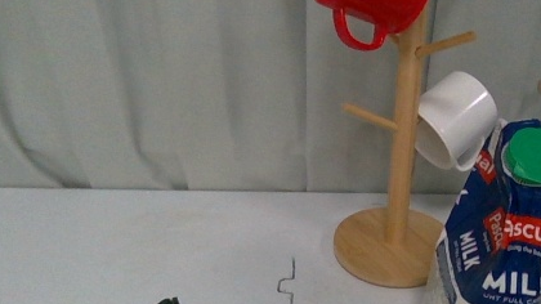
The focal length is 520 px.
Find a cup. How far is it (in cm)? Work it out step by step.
Position in the image: (456, 111)
Edge pixels: (430, 161), (476, 79)
Span in pixels = √((476 − 430)² + (161 − 79)²) = 94 px
Physical span ≈ 8.9 cm
Depth = focal length × physical span ÷ span in pixels = 520 × 8.9 ÷ 94 = 49.2 cm
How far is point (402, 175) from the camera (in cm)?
47.5
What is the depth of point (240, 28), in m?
0.490
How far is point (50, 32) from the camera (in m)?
0.482
